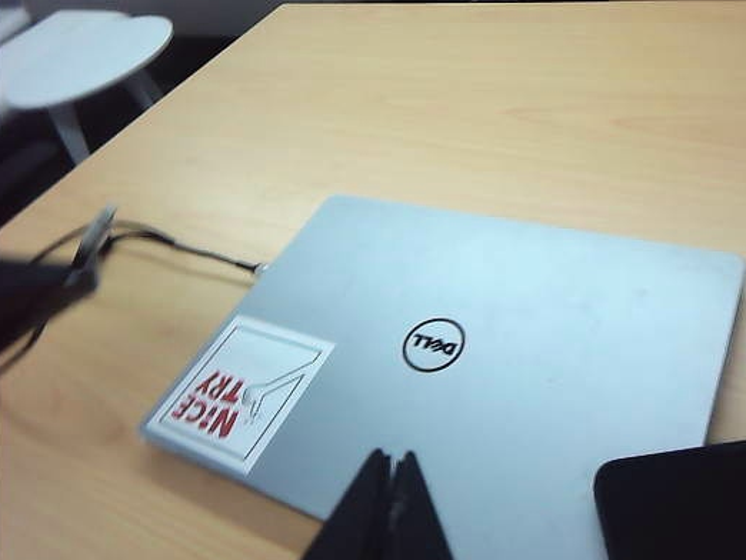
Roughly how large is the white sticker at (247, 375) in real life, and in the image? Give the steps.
Physical span ≈ 9.1 cm
Endpoints: (195, 452), (280, 328)
Span in pixels = √((280 - 195)² + (452 - 328)²) = 150 px
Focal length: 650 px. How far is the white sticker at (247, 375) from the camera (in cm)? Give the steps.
Distance = focal length × physical span / span in pixels = 650 × 9.1 / 150 = 39.4 cm
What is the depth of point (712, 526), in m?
0.28
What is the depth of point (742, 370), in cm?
36.3
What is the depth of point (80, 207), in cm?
66.8
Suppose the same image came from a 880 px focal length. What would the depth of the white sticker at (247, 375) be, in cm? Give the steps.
Distance = focal length × physical span / span in pixels = 880 × 9.1 / 150 = 53.4 cm
